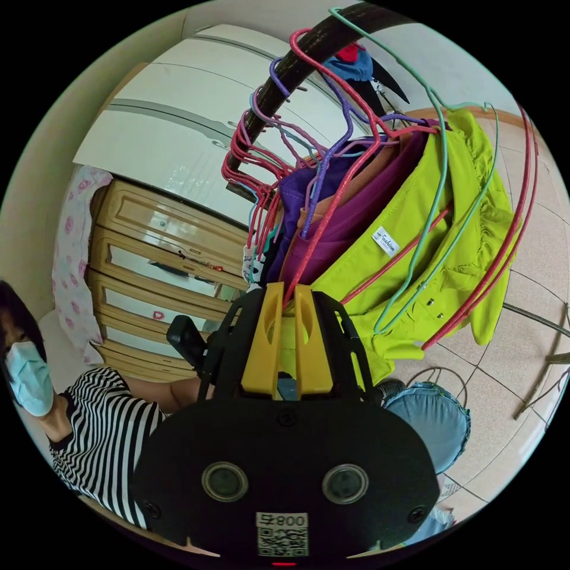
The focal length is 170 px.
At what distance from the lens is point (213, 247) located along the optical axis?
180.8 cm

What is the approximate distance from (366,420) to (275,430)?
3.0 centimetres

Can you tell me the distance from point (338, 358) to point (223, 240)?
2011mm

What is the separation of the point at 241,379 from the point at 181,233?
200.5 centimetres

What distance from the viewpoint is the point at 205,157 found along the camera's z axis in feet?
4.004

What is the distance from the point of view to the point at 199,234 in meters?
1.670

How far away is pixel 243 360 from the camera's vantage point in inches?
2.68

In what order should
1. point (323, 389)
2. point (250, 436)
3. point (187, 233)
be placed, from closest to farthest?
point (250, 436) → point (323, 389) → point (187, 233)

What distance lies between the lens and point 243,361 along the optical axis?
6.8 cm

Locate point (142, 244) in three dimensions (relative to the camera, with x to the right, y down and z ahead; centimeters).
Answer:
(-159.7, -49.8, 139.5)

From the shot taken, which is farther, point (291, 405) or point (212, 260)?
point (212, 260)

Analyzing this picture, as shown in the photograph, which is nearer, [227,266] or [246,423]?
[246,423]

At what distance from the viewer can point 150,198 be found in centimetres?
122.6

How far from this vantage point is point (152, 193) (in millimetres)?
1217

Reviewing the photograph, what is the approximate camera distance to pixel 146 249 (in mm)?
1437

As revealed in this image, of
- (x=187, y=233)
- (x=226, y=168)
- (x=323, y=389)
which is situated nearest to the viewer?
(x=323, y=389)

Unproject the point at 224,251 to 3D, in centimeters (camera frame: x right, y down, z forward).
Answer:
(-74.9, -46.1, 188.6)

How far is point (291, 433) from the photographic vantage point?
40 mm

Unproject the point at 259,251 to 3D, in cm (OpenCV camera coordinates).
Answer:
(-8.6, -11.7, 49.3)

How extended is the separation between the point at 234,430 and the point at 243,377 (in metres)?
0.023

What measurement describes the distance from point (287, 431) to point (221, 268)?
210.0 cm

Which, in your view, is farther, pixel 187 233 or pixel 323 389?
pixel 187 233

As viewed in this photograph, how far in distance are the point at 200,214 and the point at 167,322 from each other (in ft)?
4.877
